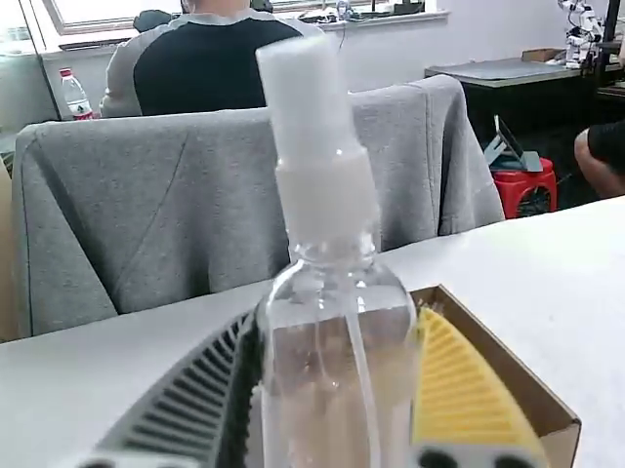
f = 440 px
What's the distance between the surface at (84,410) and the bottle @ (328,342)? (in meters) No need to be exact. 0.39 m.
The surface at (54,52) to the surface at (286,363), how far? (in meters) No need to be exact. 2.32 m.
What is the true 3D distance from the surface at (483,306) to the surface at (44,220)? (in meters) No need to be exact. 0.48 m.
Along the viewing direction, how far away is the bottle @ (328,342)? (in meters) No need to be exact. 0.10 m.
